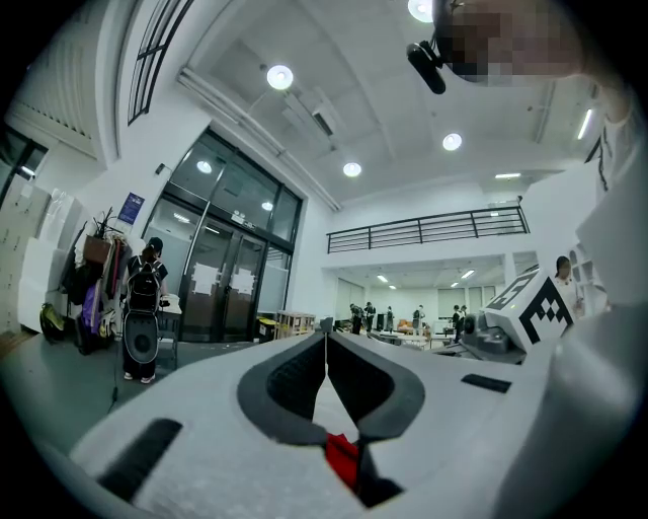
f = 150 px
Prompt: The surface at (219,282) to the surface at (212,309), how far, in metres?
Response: Around 0.573 m, point to point.

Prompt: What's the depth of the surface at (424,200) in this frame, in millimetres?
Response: Around 4113 mm.

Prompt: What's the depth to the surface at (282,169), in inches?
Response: 155.0 in or so.

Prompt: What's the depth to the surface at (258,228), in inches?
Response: Approximately 142.0 in.

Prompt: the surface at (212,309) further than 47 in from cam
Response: Yes.

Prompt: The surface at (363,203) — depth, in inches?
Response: Looks like 211.5 in.

